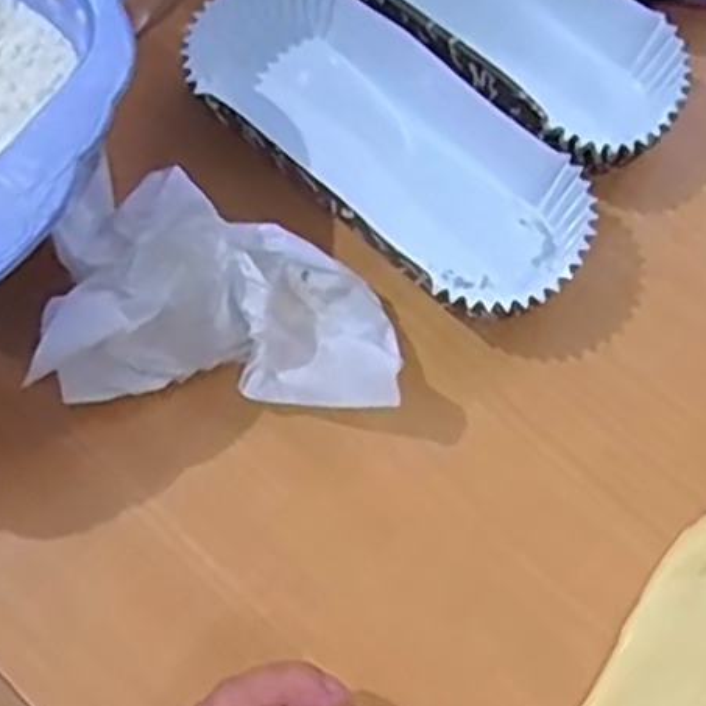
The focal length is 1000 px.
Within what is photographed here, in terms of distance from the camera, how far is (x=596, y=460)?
1.007 feet

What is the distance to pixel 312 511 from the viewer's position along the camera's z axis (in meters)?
0.303

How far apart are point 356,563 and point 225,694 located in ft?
0.191

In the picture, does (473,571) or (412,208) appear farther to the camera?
(412,208)

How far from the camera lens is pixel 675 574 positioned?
0.954 feet

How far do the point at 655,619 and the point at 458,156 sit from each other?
0.162 meters

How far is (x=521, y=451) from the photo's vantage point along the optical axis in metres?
0.308

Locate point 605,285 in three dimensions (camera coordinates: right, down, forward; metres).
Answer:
(0.084, -0.022, 0.327)

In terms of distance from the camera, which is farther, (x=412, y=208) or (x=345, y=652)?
(x=412, y=208)

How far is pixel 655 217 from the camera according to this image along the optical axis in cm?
33.5

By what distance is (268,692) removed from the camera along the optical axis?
25.6 centimetres

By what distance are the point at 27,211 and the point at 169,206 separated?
0.046m

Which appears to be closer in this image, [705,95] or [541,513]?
[541,513]

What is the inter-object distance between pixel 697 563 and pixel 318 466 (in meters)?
0.116

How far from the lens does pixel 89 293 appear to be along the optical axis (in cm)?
29.0

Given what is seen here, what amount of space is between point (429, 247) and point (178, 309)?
3.59 inches

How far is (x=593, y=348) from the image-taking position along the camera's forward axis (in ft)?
1.048

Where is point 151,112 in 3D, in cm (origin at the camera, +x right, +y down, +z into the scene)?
(-6.9, -8.3, 34.5)

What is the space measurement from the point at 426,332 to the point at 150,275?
0.088 m

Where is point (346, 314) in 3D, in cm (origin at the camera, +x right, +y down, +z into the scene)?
(-0.2, -1.2, 31.0)

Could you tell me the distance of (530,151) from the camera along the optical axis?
1.089 ft
